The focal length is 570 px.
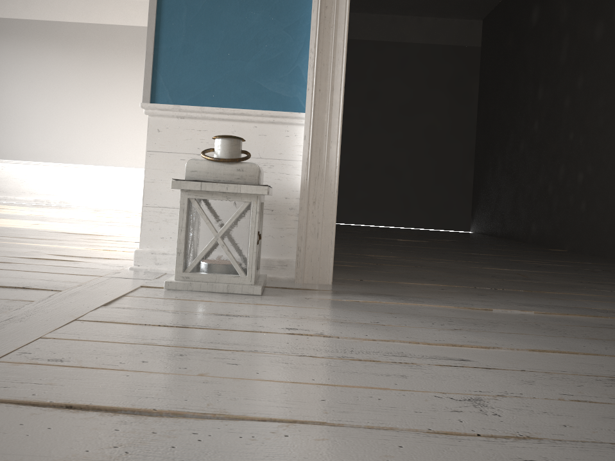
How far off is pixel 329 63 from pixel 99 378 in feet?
4.63

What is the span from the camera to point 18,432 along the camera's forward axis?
68 centimetres

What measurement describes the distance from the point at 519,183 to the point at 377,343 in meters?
5.51

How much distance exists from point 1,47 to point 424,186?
6337 mm

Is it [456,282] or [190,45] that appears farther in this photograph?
[456,282]

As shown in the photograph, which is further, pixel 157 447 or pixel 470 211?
pixel 470 211

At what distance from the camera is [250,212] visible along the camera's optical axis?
5.63ft

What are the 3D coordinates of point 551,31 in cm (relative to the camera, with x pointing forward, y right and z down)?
(551, 241, -196)

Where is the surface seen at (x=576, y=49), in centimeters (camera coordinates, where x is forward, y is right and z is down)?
(497, 239, -161)

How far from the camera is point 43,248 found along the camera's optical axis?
8.29 ft

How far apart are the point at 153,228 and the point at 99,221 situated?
3.11 metres

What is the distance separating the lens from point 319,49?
1.95 m

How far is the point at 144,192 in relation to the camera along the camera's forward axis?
6.61 feet

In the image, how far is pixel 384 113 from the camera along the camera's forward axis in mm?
7953

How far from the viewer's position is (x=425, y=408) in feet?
2.75

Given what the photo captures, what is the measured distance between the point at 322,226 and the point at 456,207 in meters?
6.37

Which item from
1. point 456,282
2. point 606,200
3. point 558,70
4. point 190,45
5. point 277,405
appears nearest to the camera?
point 277,405

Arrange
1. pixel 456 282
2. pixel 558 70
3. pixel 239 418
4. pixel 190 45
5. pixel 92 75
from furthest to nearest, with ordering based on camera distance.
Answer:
pixel 92 75, pixel 558 70, pixel 456 282, pixel 190 45, pixel 239 418

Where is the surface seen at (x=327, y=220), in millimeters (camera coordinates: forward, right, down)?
(1990, 71, -35)

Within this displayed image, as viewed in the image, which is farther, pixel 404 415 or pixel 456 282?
pixel 456 282

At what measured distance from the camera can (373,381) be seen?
0.95m

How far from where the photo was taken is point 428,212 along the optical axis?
8.02m

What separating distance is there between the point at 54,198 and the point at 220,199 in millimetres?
7154
